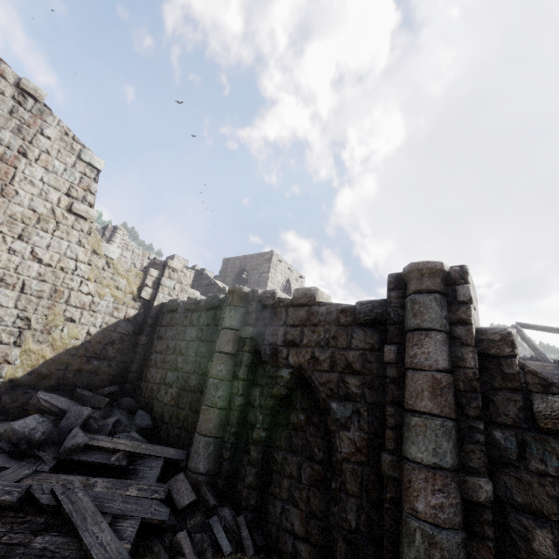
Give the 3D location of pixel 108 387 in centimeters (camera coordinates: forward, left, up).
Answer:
(898, 548, -346)

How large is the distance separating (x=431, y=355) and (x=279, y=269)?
2094cm

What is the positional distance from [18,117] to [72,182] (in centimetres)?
206

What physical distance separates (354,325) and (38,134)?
1088cm

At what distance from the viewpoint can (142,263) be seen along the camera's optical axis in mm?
20266

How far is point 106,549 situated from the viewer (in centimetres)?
415

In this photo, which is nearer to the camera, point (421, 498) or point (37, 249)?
point (421, 498)

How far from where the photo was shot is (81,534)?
4.26 metres

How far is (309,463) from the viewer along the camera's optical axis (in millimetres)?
5469

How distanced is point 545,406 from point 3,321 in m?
11.7

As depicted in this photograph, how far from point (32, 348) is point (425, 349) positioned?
10022 millimetres

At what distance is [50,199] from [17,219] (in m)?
1.10

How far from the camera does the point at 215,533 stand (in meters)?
5.03

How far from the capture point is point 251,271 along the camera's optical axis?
24.8 metres

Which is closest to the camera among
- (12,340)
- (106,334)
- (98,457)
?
(98,457)

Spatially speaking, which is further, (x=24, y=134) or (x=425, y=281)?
(x=24, y=134)

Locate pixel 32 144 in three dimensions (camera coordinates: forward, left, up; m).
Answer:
(8.51, 7.51, 4.11)

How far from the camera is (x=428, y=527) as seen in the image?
346cm

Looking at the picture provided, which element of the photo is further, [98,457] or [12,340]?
[12,340]

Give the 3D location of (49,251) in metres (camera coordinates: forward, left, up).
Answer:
(8.55, 7.04, 0.84)

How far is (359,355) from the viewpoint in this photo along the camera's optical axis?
17.7 feet

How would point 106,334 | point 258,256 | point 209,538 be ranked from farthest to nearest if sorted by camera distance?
point 258,256, point 106,334, point 209,538

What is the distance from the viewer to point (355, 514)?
4.47 m
